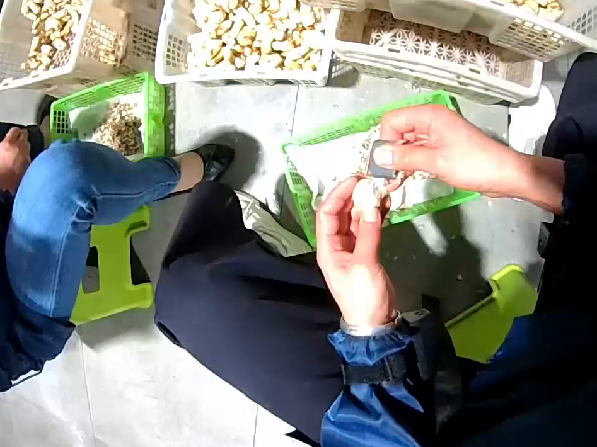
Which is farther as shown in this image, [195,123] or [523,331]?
[195,123]

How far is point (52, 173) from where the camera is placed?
15.96 inches

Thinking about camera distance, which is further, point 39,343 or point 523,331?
point 39,343

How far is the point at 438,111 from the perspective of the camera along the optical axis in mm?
294

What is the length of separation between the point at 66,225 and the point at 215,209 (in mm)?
201

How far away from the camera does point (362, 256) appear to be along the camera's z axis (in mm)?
334

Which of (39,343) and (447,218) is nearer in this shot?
(39,343)

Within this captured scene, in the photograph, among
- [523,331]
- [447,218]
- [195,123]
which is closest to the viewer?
[523,331]

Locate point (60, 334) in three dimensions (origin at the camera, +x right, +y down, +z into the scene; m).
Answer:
(-0.434, 0.186, 0.586)

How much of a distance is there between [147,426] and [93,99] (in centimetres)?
93.6

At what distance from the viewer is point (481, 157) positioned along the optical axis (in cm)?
27.2

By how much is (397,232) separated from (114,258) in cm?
62.4

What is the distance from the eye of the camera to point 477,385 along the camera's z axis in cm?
35.4

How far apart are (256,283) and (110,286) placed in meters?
0.575

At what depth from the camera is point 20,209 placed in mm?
414

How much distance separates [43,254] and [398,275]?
2.141 feet

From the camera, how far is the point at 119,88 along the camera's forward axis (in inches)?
32.93

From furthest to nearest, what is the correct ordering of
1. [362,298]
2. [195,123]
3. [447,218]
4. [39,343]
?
[195,123]
[447,218]
[39,343]
[362,298]

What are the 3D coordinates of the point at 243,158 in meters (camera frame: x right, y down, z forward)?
(-0.121, -0.146, 0.850)

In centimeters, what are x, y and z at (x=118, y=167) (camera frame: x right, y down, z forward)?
(-24.3, -8.3, 48.6)

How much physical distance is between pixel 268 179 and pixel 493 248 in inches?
20.11

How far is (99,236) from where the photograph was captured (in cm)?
75.9

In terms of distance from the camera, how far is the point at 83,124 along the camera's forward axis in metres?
0.921
